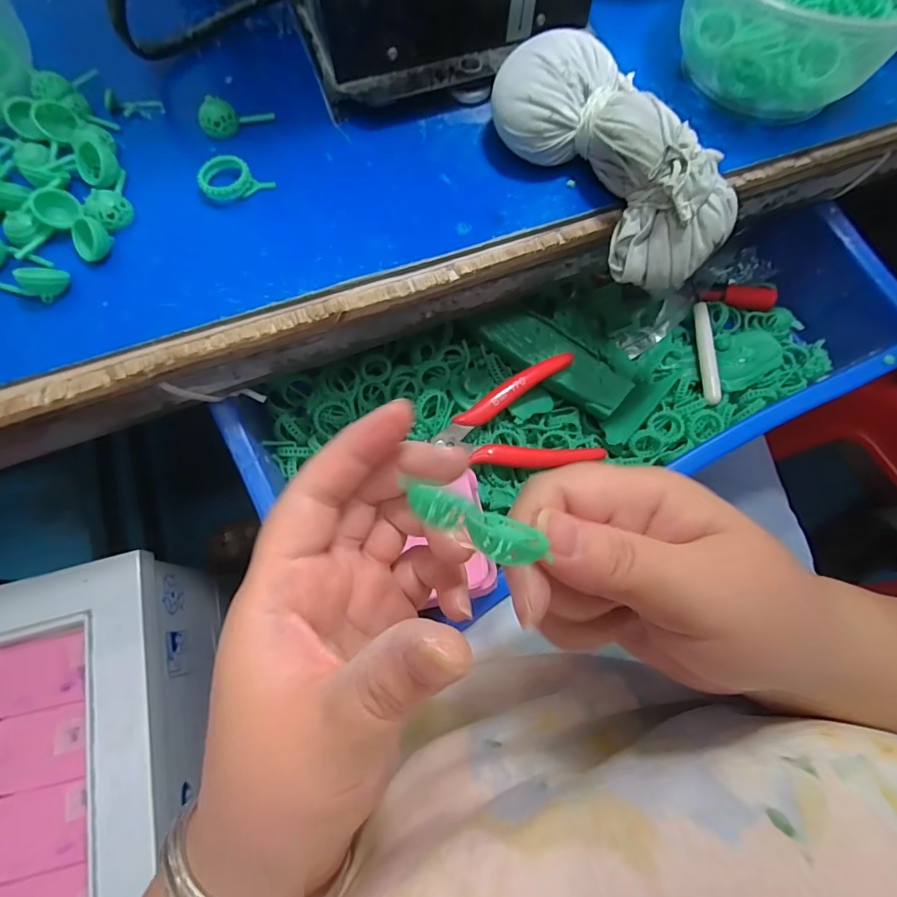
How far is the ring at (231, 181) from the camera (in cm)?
24.3
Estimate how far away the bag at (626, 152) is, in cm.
23.0
